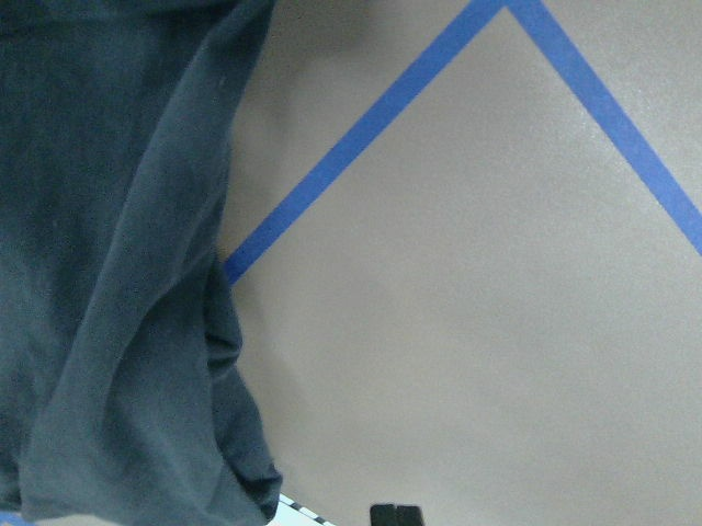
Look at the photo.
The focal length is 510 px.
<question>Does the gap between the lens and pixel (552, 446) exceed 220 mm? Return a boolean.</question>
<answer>true</answer>
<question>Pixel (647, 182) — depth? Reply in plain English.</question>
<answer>It's 215 mm away.</answer>
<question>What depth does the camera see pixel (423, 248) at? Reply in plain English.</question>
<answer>That's 227 mm.</answer>
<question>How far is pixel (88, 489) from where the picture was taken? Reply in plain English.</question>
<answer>Pixel (88, 489) sits about 240 mm away.</answer>
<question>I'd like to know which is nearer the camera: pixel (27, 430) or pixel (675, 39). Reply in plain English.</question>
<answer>Pixel (675, 39) is closer.</answer>
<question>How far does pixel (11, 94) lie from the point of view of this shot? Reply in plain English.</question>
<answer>That's 189 mm.</answer>
